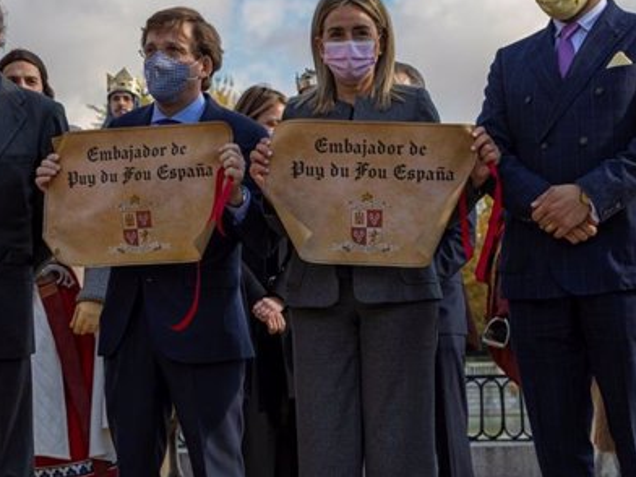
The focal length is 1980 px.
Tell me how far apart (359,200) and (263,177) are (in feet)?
1.10

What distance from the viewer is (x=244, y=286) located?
921 cm

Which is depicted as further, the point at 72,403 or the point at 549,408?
the point at 72,403

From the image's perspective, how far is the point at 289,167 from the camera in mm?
6756

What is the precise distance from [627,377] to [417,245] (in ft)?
2.68

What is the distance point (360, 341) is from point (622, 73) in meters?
1.24

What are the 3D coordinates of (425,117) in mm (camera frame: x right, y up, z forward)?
(374, 419, 6892)

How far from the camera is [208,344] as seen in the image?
691 cm

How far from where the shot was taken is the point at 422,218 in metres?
6.71

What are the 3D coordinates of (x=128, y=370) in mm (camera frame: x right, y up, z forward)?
(-667, -466, 6975)

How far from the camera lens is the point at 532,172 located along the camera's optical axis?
6.60 metres

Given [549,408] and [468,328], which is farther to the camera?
[468,328]

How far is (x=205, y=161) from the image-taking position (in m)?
6.90

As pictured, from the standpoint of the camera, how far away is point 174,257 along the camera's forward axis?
22.4 feet

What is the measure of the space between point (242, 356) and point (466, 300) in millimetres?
3227

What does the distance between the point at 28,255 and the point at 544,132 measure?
1897 millimetres

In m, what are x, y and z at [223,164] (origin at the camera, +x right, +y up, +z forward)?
(-0.33, 0.25, 6.81)

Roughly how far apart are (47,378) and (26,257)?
2.76 meters

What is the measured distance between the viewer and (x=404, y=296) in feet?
21.7

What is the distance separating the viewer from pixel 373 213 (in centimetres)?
671

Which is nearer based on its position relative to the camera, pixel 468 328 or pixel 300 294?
pixel 300 294
